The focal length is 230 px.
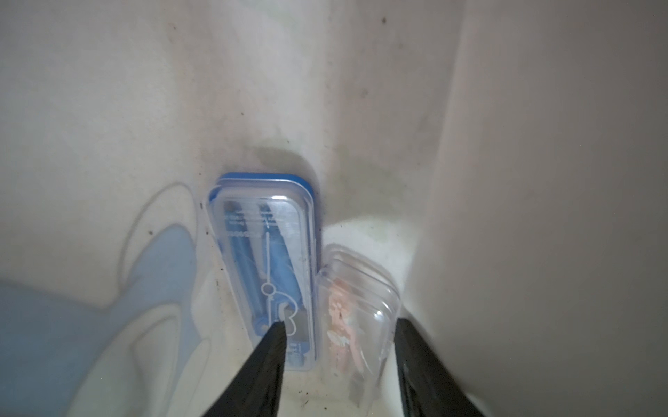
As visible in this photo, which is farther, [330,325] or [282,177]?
[330,325]

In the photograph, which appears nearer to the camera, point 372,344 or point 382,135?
point 382,135

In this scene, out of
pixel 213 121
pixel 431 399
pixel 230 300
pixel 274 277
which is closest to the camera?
pixel 431 399

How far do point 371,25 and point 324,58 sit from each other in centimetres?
1.5

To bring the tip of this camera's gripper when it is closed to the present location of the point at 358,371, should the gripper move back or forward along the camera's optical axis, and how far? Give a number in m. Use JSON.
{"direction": "forward", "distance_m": 0.036}

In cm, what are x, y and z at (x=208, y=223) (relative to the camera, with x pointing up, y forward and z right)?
(-0.7, 10.5, -5.6)

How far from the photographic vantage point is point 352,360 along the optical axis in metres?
0.13

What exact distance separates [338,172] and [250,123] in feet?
0.11

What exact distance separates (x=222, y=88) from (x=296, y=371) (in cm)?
14.8

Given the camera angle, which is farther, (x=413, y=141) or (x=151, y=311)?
(x=151, y=311)

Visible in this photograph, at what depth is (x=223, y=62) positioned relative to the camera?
0.261 ft

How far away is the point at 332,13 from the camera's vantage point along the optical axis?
0.208 ft

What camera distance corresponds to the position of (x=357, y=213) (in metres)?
0.09

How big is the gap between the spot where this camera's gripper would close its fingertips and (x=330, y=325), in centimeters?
2.2

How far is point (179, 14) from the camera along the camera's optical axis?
2.95 inches

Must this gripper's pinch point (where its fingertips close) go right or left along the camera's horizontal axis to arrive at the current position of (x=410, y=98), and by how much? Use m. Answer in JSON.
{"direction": "right", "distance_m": 0.020}

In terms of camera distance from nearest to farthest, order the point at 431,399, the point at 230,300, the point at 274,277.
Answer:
the point at 431,399
the point at 274,277
the point at 230,300

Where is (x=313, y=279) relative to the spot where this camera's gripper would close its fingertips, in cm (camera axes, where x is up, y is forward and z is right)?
(2.0, 1.0, -1.0)

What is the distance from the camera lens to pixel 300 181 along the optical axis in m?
0.09

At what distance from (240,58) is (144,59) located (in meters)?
0.03

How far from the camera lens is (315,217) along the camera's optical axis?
9.4 cm

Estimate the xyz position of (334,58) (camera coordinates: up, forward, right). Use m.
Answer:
(0.040, 0.068, 0.000)

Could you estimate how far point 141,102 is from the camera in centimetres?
7.6

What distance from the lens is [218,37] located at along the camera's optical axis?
77 mm

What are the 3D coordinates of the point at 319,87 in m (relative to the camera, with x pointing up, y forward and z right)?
(0.034, 0.072, -0.004)

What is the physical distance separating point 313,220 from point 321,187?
0.044ft

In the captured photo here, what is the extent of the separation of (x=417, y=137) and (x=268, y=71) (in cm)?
5.2
